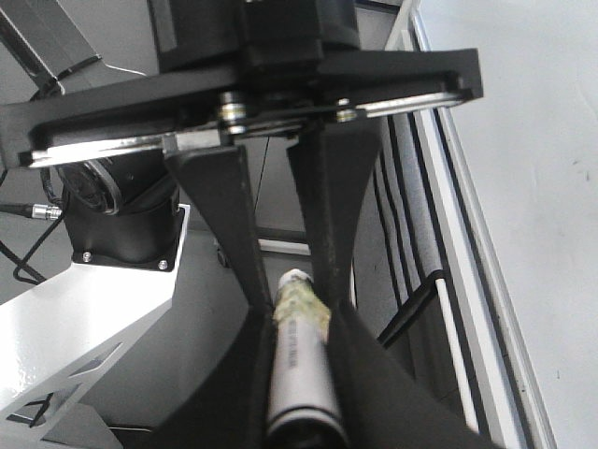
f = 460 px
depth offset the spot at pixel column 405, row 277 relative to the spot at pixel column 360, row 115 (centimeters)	46.0
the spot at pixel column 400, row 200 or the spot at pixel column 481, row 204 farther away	spot at pixel column 400, row 200
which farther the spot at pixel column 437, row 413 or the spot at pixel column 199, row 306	spot at pixel column 199, row 306
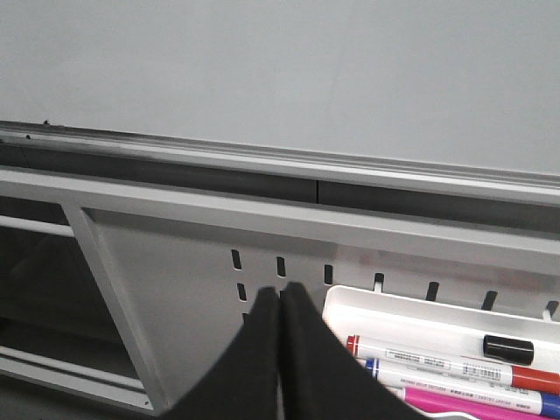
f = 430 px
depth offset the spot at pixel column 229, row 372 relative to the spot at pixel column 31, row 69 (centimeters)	-22.3
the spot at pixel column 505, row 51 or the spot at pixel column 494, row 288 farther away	spot at pixel column 494, row 288
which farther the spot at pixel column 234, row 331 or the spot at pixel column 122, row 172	spot at pixel column 234, row 331
